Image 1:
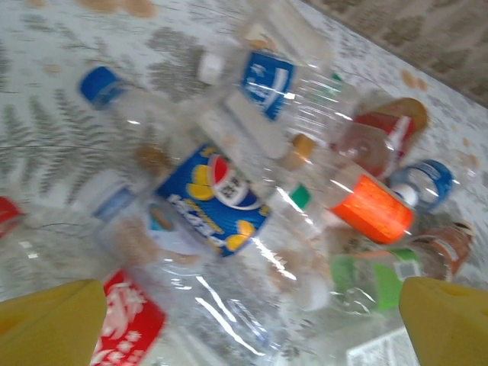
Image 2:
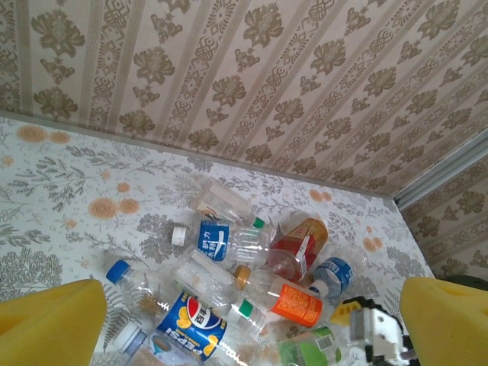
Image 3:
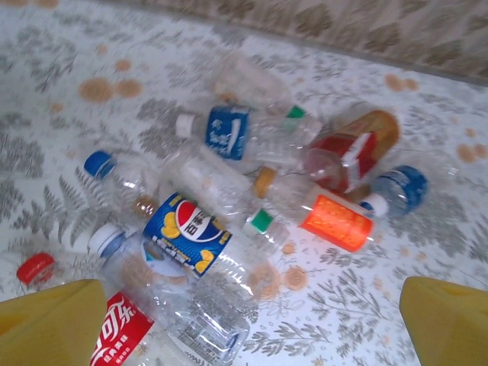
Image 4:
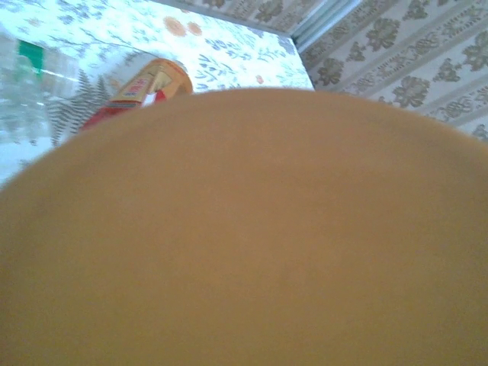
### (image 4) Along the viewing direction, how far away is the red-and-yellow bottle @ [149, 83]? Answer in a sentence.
Seen from the camera, the red-and-yellow bottle @ [149, 83] lies at a depth of 0.305 m.

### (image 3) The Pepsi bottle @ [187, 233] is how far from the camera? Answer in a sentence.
The distance from the camera to the Pepsi bottle @ [187, 233] is 0.297 m.

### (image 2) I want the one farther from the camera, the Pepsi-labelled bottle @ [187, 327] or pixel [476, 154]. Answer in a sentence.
Given the Pepsi-labelled bottle @ [187, 327] and pixel [476, 154], the farther one from the lens is pixel [476, 154].

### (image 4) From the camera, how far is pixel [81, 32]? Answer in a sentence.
Relative to the camera, pixel [81, 32] sits at a depth of 0.349 m.

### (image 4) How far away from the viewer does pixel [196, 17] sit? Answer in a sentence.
As far as I can tell, pixel [196, 17] is 0.499 m from the camera.

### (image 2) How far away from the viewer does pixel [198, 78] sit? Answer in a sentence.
Pixel [198, 78] is at a depth of 0.538 m.

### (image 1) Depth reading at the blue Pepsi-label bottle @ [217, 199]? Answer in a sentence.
The distance between the camera and the blue Pepsi-label bottle @ [217, 199] comes out to 0.219 m.

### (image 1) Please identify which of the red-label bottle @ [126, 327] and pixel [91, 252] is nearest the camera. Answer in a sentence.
The nearer to the camera, of the red-label bottle @ [126, 327] and pixel [91, 252], is the red-label bottle @ [126, 327].

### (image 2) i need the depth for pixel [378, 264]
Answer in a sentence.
Seen from the camera, pixel [378, 264] lies at a depth of 0.716 m.

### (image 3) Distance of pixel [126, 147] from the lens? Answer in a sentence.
The camera depth at pixel [126, 147] is 0.372 m.

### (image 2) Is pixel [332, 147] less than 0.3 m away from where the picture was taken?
no

